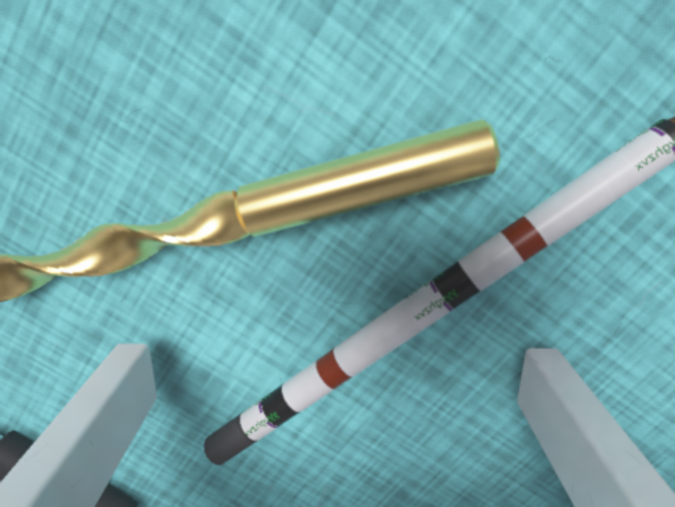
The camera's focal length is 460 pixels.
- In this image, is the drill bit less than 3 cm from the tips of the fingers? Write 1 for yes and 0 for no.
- 0
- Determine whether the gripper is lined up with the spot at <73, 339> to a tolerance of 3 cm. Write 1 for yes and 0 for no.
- 0
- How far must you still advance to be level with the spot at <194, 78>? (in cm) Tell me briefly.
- Something like 1.0 cm.
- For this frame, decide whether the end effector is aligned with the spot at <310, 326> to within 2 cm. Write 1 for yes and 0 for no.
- 1
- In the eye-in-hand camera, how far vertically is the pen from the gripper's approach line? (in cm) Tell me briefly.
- Should be 2.2 cm up.
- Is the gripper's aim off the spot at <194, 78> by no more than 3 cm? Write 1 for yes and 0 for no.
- 0
